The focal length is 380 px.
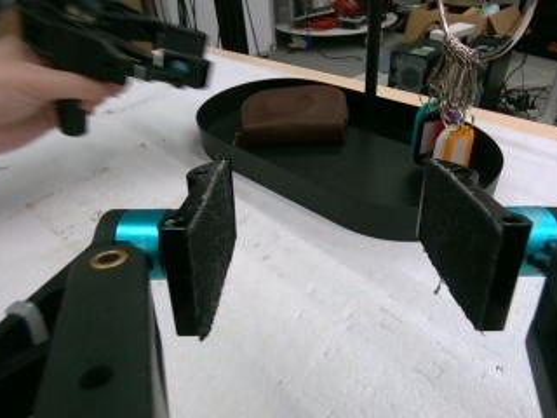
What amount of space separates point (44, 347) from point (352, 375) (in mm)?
157

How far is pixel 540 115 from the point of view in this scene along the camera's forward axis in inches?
61.39

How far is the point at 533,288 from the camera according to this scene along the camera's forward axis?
0.711ft

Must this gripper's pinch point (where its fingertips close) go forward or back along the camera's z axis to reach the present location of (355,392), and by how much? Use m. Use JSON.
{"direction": "forward", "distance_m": 0.069}

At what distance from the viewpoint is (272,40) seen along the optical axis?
8.456 feet

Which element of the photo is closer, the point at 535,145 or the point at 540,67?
the point at 535,145

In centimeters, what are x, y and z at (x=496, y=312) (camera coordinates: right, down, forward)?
(4.7, 2.2, 7.9)

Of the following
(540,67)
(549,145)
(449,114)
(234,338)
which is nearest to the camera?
(234,338)

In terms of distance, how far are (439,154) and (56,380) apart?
27.4cm

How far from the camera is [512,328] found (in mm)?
198

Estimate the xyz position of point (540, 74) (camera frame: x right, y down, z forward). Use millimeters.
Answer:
(1508, -778, 2087)

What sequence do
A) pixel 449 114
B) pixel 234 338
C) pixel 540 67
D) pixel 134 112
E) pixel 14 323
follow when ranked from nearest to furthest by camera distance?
1. pixel 14 323
2. pixel 234 338
3. pixel 449 114
4. pixel 134 112
5. pixel 540 67

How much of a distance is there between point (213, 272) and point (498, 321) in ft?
0.218

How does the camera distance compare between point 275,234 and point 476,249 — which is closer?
point 476,249

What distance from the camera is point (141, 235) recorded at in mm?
86

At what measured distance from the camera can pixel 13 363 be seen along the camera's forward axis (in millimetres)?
63

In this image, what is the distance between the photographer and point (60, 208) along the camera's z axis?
1.076 feet

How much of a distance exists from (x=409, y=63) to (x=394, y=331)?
4.916 ft

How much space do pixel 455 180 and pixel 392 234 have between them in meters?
0.170

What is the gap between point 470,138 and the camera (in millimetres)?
269

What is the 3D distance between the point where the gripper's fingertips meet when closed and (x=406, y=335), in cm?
12.2

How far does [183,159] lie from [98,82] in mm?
109

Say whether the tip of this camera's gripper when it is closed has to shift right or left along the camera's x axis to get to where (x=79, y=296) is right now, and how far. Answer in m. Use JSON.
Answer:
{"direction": "left", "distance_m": 0.048}

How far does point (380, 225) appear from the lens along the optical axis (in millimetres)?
254

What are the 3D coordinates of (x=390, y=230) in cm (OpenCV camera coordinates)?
(7.6, 1.5, 25.4)

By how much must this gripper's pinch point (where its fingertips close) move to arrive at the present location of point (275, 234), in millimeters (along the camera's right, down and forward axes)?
(-16, 12, 164)
